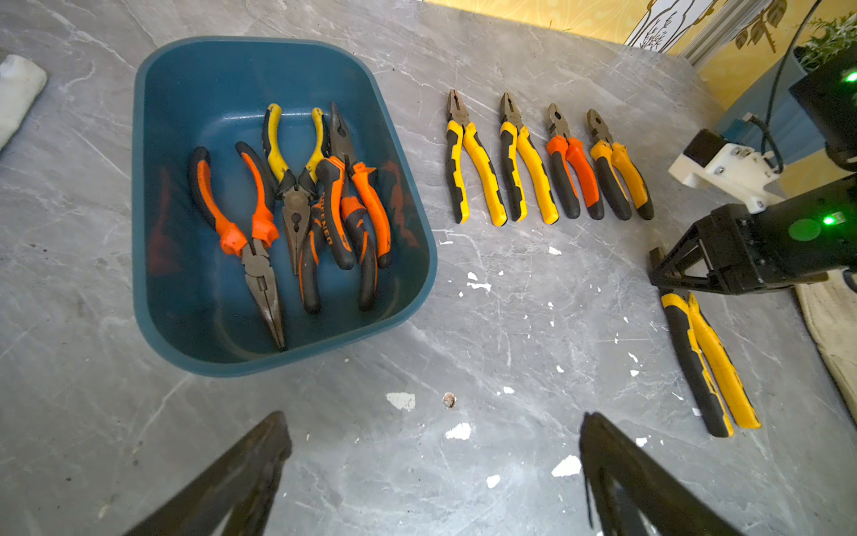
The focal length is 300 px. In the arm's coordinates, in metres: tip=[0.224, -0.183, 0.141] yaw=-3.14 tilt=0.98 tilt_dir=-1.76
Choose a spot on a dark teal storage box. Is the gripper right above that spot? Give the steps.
Dark teal storage box: pixel (138, 185)
Spot straight below the gripper: (379, 428)
Error right in the picture: about -0.153 m
Error up in the picture: about 0.114 m
Picture right, in the arm's axes = (cos(yaw), sin(yaw)) = (cos(-3.14), sin(-3.14)) = (-1.000, -0.002)
Picture up, in the arm's axes = (-sin(yaw), cos(yaw)) = (0.002, -1.000)
Move = error right * picture right + error up * picture up = -0.153 * (-1.000, -0.002) + 0.114 * (0.002, -1.000) = (0.153, -0.114) m
New position = tip + move = (0.224, -0.183) + (0.153, -0.114) = (0.377, -0.297) m
Distance to move = sqrt(0.153^2 + (-0.114)^2) = 0.191 m
Lined up (within 0.02 m)? 0.191 >= 0.02, so no
